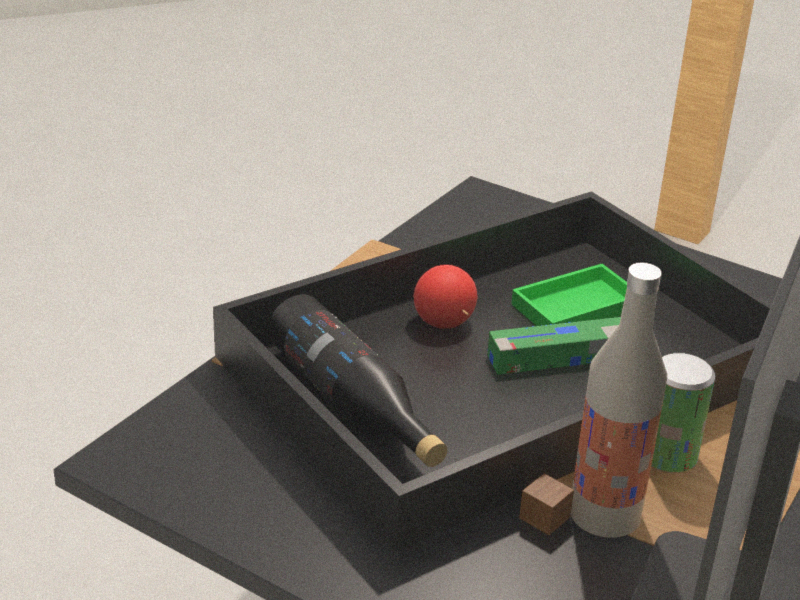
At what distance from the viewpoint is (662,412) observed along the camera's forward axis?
1417 mm

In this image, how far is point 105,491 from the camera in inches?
54.98

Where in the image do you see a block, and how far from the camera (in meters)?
[546, 504], 1.350 meters

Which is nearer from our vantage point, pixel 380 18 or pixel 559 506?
pixel 559 506

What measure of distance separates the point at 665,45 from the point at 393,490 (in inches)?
129.73

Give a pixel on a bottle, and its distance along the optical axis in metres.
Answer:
[621,416], 1.281 metres

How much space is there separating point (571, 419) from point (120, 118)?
2534 millimetres

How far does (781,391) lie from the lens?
1.14 metres

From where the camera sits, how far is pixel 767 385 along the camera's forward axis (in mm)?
918

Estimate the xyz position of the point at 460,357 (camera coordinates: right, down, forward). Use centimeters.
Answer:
(7.5, 7.1, 162.9)

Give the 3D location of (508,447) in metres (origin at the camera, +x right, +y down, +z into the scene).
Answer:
(0.113, 0.154, 1.368)

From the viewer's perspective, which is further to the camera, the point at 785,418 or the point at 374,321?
the point at 374,321

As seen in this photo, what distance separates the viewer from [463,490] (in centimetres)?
135.2

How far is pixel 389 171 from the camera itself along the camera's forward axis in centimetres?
345.8

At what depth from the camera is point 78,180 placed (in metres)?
3.35

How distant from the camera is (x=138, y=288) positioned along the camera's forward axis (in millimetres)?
2923

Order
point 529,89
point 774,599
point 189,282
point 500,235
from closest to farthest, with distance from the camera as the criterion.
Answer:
1. point 774,599
2. point 500,235
3. point 189,282
4. point 529,89

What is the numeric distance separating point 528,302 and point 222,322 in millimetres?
404

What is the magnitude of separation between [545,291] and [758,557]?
646 mm
